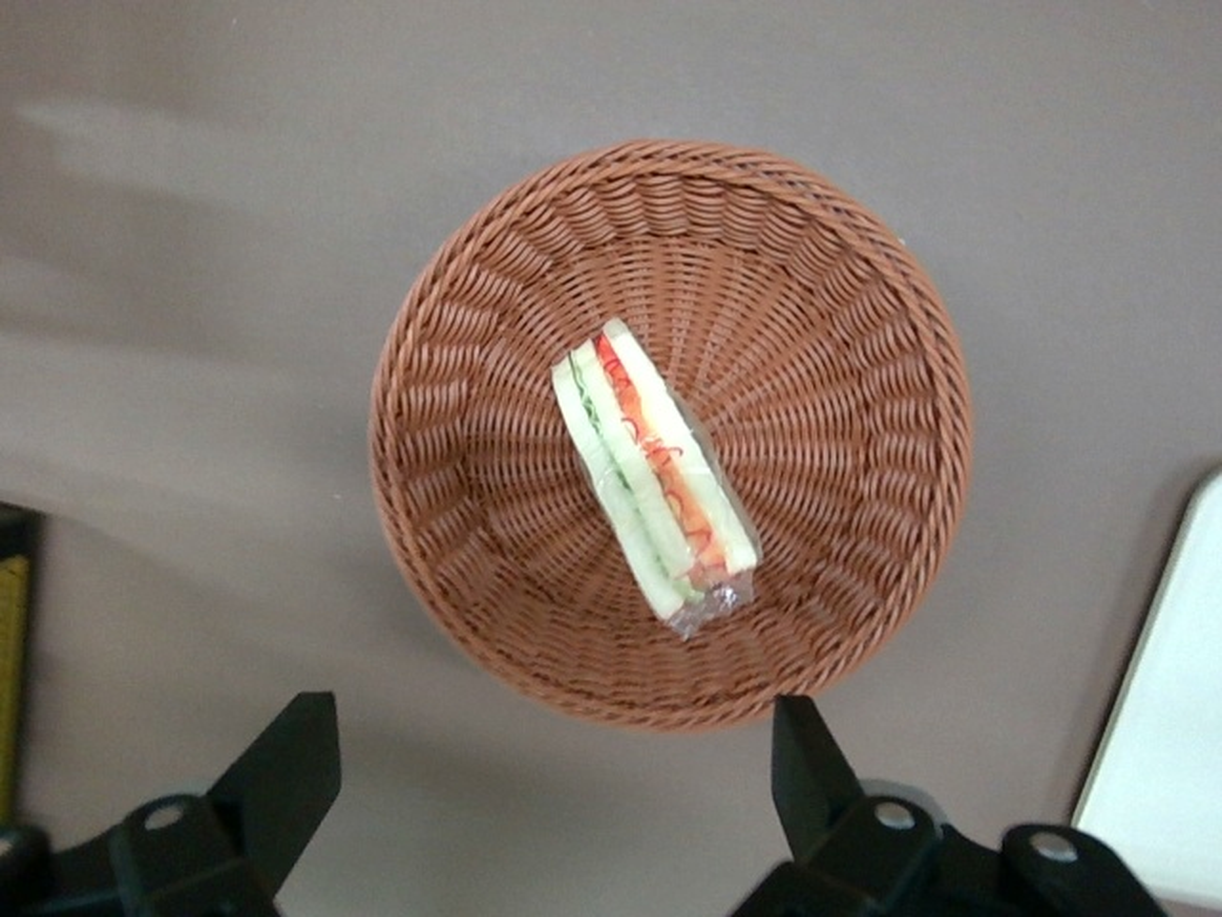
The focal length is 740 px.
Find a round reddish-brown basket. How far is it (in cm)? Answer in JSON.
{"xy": [459, 381], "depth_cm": 39.4}
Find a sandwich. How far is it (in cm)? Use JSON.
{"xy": [650, 478], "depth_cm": 31.4}
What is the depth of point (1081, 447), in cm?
40.8
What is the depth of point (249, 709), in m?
0.458
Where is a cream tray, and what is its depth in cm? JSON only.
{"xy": [1175, 726], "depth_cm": 43.6}
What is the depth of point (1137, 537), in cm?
41.7
